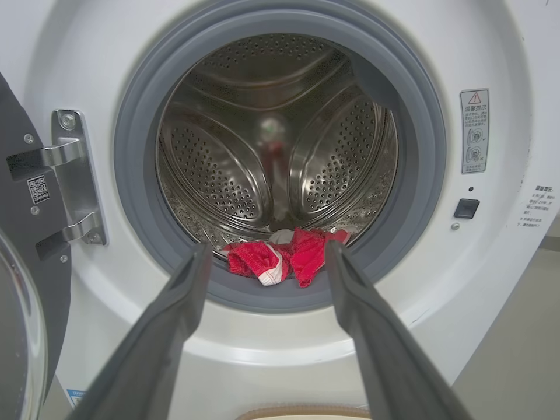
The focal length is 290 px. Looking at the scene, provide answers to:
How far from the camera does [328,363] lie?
0.383 metres

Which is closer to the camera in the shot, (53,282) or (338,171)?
(53,282)

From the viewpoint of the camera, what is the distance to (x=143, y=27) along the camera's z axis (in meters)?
0.215

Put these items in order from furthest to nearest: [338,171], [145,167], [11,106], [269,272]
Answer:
1. [338,171]
2. [269,272]
3. [145,167]
4. [11,106]

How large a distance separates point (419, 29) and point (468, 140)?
0.114 metres

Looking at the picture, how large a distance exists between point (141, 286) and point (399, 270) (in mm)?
308

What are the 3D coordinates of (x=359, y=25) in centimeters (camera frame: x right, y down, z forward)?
(6.3, -14.7, 22.2)

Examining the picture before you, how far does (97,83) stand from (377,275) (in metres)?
0.348

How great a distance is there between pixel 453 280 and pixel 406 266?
58 millimetres

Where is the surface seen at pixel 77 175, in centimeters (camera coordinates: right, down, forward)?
(-19.5, -3.3, 26.0)

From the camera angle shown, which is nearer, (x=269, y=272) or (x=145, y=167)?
(x=145, y=167)

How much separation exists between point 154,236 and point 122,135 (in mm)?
112

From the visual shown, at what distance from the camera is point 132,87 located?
0.233m

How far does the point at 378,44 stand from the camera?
22.8 centimetres

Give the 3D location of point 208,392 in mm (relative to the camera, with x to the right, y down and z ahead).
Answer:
(-101, 260, 399)

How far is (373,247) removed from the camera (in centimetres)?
35.0

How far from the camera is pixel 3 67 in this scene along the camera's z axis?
20.5 cm

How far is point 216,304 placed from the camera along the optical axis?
354 mm

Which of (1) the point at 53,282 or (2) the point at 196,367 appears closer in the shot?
(1) the point at 53,282

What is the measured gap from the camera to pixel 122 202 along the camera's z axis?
0.283 meters

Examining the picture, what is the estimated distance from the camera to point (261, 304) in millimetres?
356

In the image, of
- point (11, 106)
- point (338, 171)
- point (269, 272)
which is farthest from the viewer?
point (338, 171)

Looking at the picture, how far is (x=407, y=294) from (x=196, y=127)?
1.513 feet
